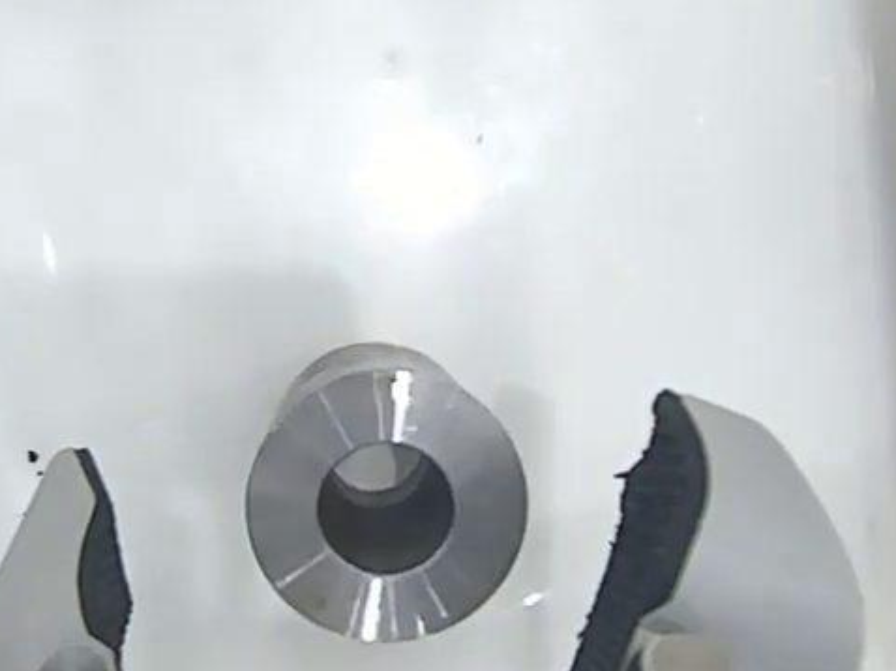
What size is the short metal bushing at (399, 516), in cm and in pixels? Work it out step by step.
Physical span ≈ 3.8 cm
Endpoints: (275, 408), (490, 595)
Span in the image = √((490 − 275)² + (595 − 408)²) = 285 px
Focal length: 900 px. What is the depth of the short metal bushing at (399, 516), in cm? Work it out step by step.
Depth = focal length × physical span / span in the image = 900 × 3.8 / 285 = 12.0 cm
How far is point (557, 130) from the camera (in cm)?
15.5
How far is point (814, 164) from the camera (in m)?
0.155
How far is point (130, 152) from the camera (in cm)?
15.7
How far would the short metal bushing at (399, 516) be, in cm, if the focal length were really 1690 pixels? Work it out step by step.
Depth = focal length × physical span / span in the image = 1690 × 3.8 / 285 = 22.5 cm
